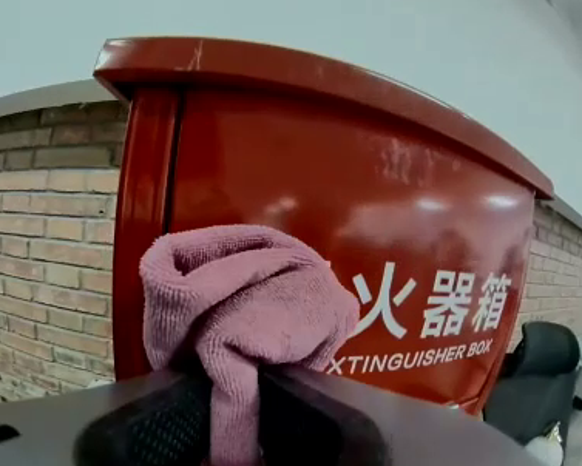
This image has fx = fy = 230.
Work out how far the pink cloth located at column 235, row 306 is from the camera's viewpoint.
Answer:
3.3 inches.
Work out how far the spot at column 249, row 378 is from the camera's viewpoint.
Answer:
3.1 inches.
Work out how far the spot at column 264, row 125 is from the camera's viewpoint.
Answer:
4.1 inches.
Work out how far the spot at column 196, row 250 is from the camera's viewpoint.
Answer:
3.4 inches.
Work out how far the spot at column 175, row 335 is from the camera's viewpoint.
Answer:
3.0 inches.
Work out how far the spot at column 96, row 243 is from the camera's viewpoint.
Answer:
16.0 inches.
